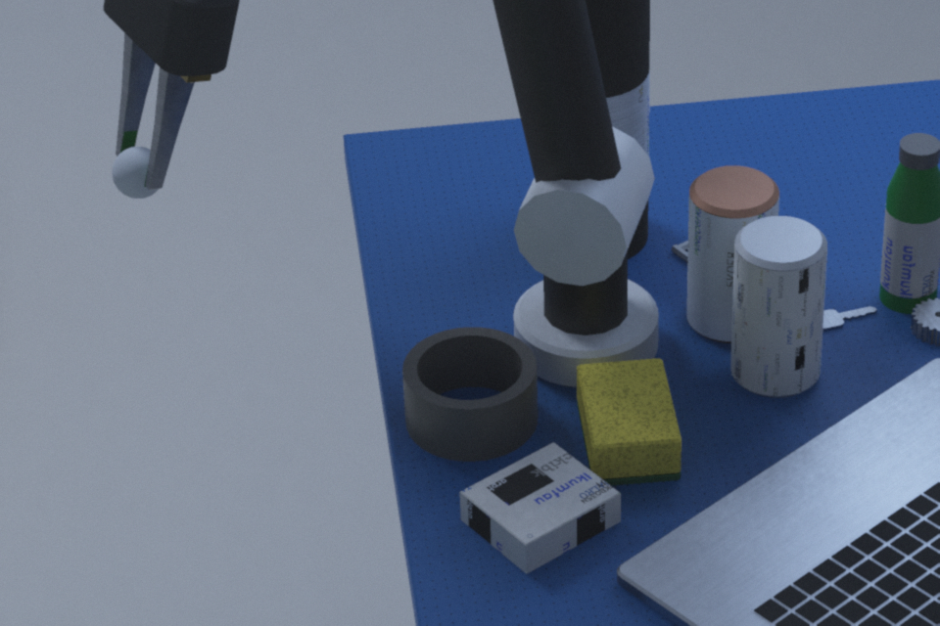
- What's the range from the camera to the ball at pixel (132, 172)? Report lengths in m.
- About 2.04 metres.
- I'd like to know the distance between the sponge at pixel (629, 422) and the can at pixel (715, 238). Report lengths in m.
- About 0.16 metres.
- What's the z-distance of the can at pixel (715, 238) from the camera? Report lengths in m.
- About 1.98 metres.
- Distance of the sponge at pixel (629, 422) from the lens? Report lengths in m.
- About 1.91 metres.
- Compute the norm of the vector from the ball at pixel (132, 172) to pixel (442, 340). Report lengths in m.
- About 0.27 metres.
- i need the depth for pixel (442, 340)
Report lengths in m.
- About 1.97 metres.
